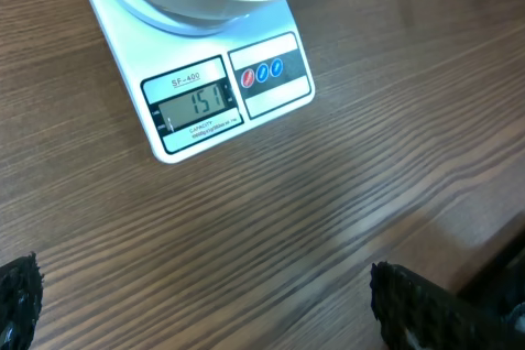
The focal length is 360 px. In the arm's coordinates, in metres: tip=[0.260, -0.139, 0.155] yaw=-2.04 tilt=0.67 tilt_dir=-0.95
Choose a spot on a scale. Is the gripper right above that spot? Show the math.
Scale: at (216, 74)
Spot straight below the gripper: (129, 228)
Gap right in the image: about 0.056 m
Gap up in the image: about 0.113 m
Image right, in the arm's axes = (cos(yaw), sin(yaw)) = (cos(-2.04), sin(-2.04)) = (-0.452, -0.892)
Image up, in the arm's axes = (-sin(yaw), cos(yaw)) = (0.892, -0.452)
Move = gap right * image right + gap up * image up = 0.056 * (-0.452, -0.892) + 0.113 * (0.892, -0.452) = (0.075, -0.101) m
Target = tip + move = (0.260, -0.139) + (0.075, -0.101) = (0.335, -0.240) m
Length of the move = sqrt(0.075^2 + (-0.101)^2) = 0.126 m
Lined up (within 0.02 m)? 0.126 >= 0.02, so no
